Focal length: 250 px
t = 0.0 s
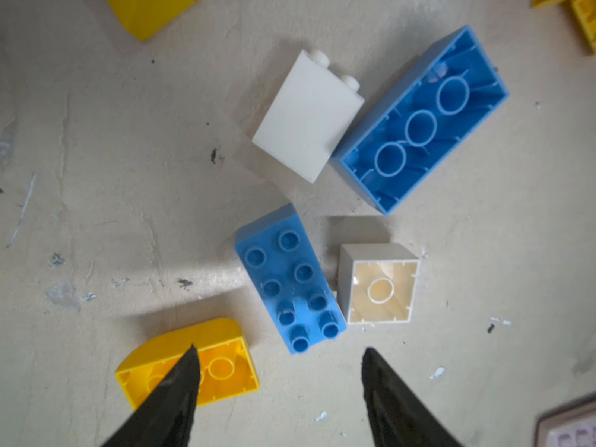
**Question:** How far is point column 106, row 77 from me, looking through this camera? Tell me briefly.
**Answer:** The depth is 9.9 cm.

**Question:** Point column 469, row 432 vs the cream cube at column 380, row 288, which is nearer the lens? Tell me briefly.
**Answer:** Closer: the cream cube at column 380, row 288

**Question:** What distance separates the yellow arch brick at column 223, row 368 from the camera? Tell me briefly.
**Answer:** The camera is 12.5 cm from the yellow arch brick at column 223, row 368.

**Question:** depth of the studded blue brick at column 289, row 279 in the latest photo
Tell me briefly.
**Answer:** Roughly 11.8 cm.

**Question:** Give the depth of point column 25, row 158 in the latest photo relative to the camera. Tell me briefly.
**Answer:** Approximately 10.3 cm.

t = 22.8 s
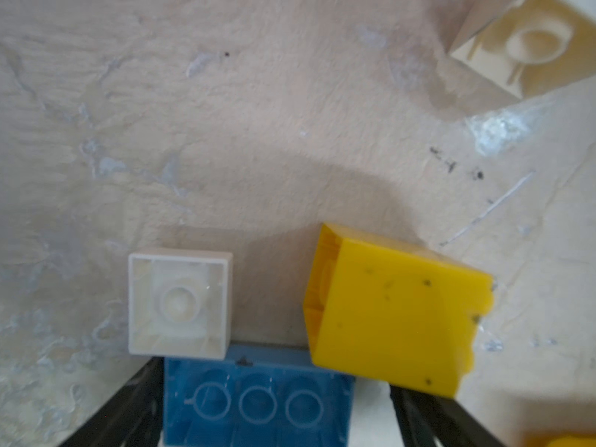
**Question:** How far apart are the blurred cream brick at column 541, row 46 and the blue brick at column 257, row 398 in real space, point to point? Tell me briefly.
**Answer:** I get 13.2 cm.

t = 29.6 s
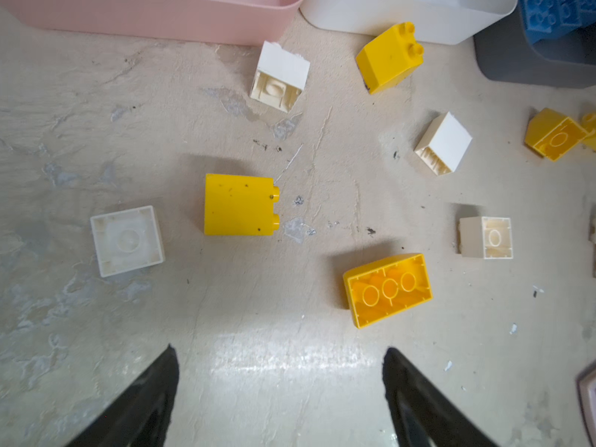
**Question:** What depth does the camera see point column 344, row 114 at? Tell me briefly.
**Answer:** 20.1 cm, roughly.

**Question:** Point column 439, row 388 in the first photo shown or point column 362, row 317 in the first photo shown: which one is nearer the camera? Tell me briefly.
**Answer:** Point column 362, row 317 in the first photo shown sits closer.

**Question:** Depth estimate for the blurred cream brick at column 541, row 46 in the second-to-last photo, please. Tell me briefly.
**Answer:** Around 7.5 cm.

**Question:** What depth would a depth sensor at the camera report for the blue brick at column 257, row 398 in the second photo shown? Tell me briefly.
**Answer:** Somewhere near 8.5 cm.

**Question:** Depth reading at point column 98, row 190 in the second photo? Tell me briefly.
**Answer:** Close to 8.5 cm.

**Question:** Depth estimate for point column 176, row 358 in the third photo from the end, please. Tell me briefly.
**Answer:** 12.0 cm.

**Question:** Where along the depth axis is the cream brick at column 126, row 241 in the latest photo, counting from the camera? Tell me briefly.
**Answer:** Approximately 13.4 cm.

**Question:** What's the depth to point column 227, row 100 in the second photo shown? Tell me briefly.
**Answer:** The depth is 8.4 cm.

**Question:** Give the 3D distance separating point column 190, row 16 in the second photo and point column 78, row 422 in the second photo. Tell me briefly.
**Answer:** Looks like 15.1 cm.

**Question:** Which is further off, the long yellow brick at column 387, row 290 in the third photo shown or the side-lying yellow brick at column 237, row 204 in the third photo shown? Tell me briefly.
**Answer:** The long yellow brick is the farther one.

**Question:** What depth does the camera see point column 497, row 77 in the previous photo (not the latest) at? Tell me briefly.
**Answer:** Roughly 9.0 cm from the viewpoint.

